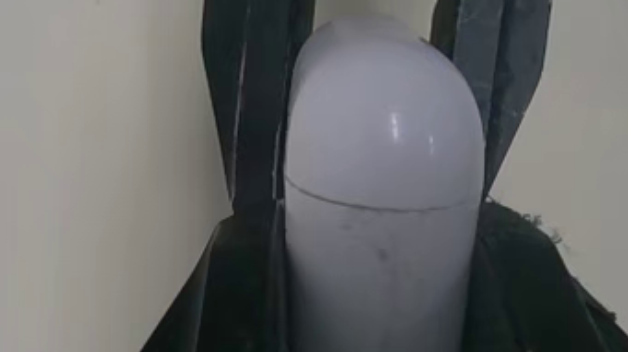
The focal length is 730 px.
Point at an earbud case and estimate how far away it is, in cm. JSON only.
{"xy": [383, 181], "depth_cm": 7.1}
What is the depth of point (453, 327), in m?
0.077
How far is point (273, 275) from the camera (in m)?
0.074
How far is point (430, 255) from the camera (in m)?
0.073
